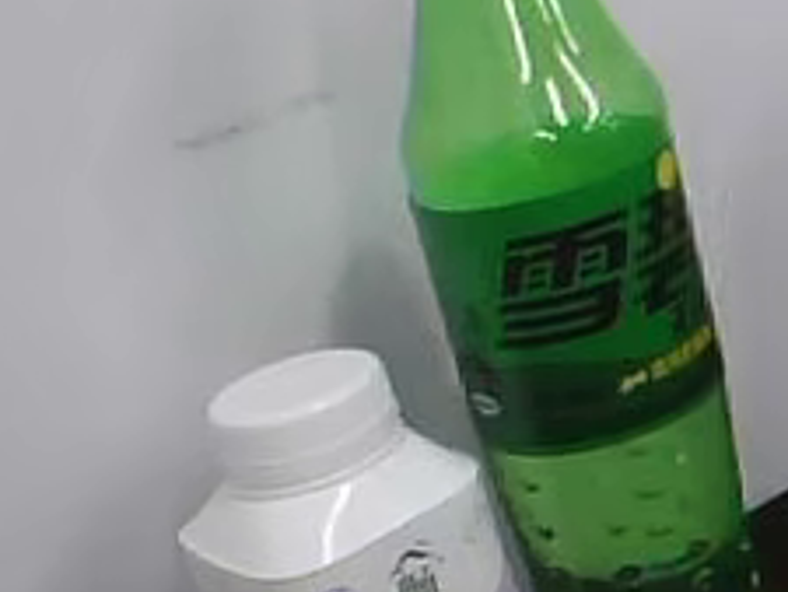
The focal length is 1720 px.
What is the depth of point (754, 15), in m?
0.503
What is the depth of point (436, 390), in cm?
45.2
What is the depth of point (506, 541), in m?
0.395
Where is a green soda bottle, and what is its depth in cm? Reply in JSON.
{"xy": [537, 145], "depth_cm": 35.5}
